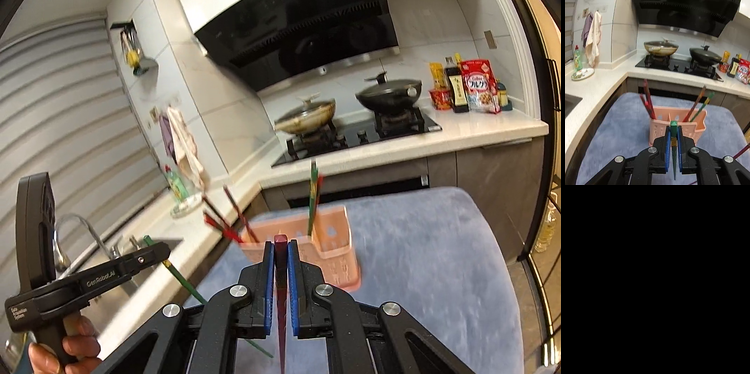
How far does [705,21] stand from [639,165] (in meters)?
1.191

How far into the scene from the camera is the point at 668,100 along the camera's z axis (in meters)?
0.610

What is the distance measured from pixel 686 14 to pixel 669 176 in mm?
1198

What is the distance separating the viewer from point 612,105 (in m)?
0.596

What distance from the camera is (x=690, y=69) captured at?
92.6 centimetres

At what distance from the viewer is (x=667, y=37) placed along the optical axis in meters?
1.140

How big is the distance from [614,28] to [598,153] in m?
0.771

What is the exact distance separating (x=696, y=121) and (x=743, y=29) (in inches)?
54.32

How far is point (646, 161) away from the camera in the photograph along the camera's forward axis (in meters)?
0.066

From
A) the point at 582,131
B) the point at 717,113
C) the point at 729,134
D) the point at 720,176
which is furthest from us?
the point at 717,113

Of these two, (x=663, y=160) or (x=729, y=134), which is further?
(x=729, y=134)

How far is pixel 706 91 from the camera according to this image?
781 millimetres

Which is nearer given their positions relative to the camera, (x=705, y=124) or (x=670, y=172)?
(x=670, y=172)

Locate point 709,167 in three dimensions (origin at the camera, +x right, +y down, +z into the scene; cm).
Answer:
(3.3, 5.0, 5.4)

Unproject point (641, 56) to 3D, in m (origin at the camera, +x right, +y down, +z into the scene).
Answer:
(-0.192, -0.406, 1.173)

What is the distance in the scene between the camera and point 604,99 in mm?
509

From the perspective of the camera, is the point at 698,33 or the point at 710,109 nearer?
the point at 710,109

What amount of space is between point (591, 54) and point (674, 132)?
865 mm

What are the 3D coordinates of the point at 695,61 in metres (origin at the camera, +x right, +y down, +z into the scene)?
(0.378, -0.327, 1.044)

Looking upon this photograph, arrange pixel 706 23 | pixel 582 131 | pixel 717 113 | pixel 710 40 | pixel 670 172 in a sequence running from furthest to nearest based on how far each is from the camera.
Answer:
1. pixel 710 40
2. pixel 706 23
3. pixel 717 113
4. pixel 582 131
5. pixel 670 172

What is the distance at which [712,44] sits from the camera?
3.567 feet

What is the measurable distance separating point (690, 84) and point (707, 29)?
69.1 cm

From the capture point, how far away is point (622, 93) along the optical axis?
0.763 metres
